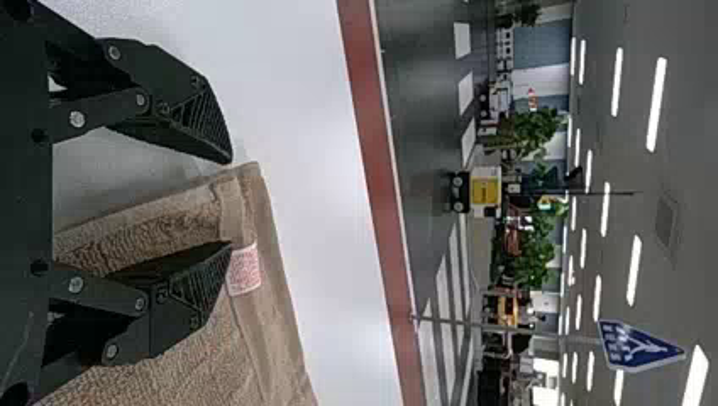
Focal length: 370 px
Depth of the surface at (241, 39) from the viewer? I need it in m. Answer in JSON. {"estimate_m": 0.2}
Judge whether the surface at (434, 200) lies more than 6.8 m away from the camera. Answer in JSON. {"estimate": false}
Say the depth of the surface at (307, 340). I need it in m. Answer in JSON. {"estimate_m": 0.3}
Where along the depth axis is the surface at (602, 198), counting from the camera? I need it in m. Answer in JSON. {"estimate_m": 8.0}
I want to know how far the surface at (200, 48) is from the camera. I need it in m. Answer in JSON. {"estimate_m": 0.2}
